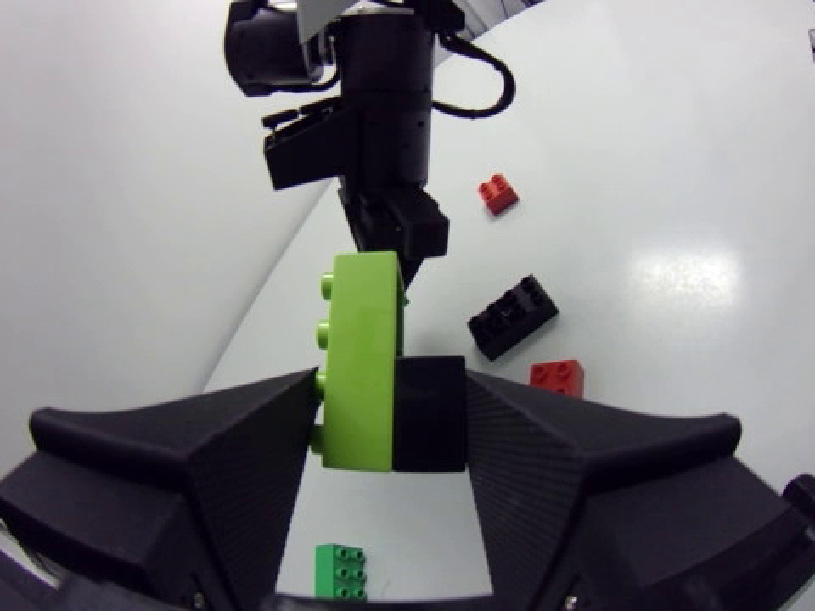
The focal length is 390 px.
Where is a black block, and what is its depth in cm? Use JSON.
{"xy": [523, 308], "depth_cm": 25.7}
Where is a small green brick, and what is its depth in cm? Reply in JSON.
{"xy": [338, 559], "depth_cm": 21.9}
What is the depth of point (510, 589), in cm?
5.6
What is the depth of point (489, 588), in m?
0.166
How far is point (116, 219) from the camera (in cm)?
56.7
